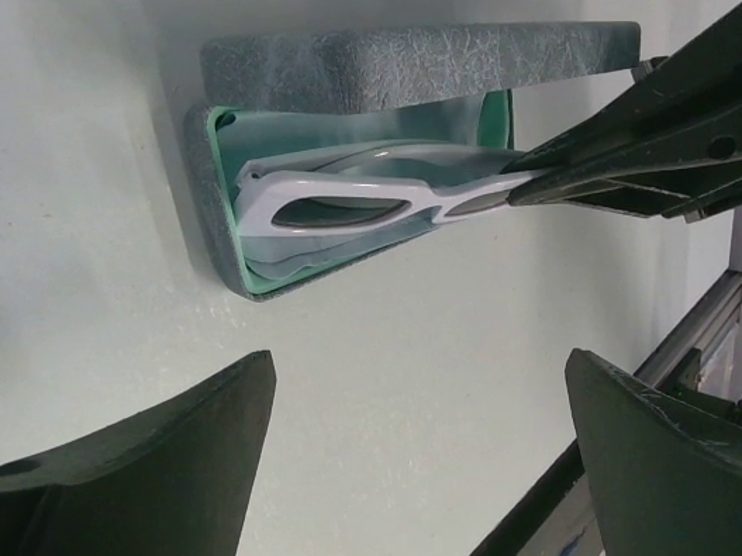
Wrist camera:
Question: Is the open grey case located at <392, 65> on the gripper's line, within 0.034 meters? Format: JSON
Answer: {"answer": false}

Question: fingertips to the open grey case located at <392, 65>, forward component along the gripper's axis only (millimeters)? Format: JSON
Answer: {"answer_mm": 38}

